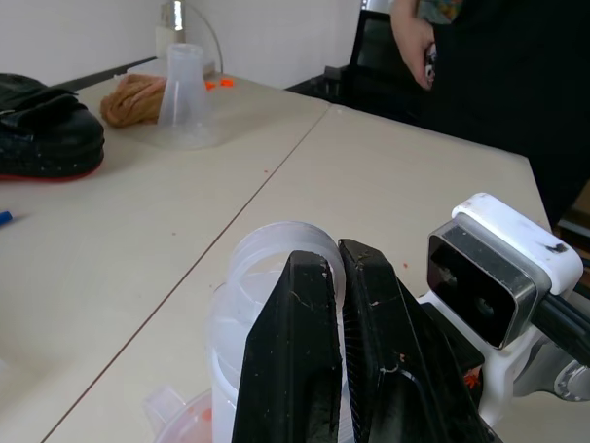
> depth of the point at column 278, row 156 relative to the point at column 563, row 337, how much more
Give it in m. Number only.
0.442
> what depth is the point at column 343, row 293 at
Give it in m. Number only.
0.089
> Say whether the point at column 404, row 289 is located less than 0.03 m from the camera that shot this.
no
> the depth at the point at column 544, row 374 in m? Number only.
0.207
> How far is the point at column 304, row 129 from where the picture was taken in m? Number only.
0.659
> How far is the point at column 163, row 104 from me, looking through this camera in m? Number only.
0.519
